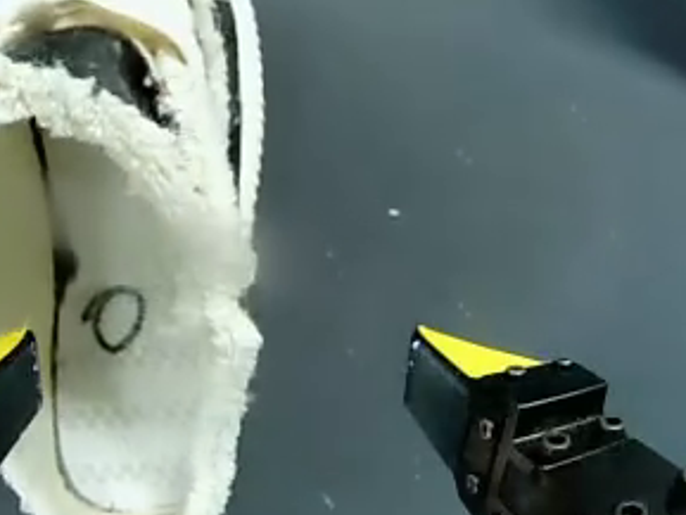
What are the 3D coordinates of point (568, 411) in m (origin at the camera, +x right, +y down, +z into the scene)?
(0.041, 0.029, 0.081)

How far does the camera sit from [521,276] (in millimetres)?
231

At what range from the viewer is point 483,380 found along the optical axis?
0.090 m

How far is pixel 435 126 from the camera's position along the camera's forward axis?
21.6cm

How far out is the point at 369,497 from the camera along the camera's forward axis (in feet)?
0.695

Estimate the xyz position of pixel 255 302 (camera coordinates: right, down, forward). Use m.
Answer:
(-0.034, 0.018, 0.194)

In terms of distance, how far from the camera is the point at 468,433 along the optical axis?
0.089m

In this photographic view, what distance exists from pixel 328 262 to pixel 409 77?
3.48 inches

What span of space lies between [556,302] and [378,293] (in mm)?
98

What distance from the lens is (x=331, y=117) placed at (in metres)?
0.201

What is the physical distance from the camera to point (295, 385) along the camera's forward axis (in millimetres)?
200

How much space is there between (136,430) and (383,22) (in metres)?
0.195

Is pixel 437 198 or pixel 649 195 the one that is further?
pixel 649 195

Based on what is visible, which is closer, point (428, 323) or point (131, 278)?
point (131, 278)

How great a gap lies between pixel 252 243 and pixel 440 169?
88mm

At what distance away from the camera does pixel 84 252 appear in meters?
0.158

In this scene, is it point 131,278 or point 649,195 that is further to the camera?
point 649,195
